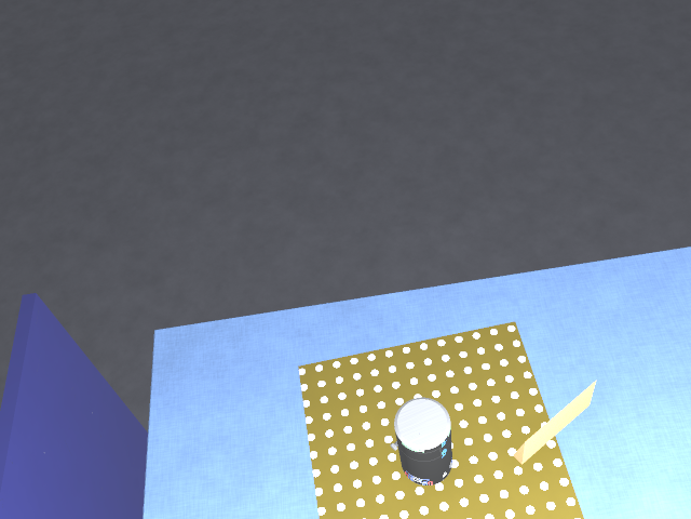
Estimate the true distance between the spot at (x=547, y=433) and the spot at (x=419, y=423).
7.2 inches.
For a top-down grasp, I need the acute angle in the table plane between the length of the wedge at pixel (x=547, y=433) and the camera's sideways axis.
38 degrees.
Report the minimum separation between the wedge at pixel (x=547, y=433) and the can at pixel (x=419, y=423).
3.0 inches.
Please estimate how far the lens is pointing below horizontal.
53 degrees.
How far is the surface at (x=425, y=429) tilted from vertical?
90 degrees.
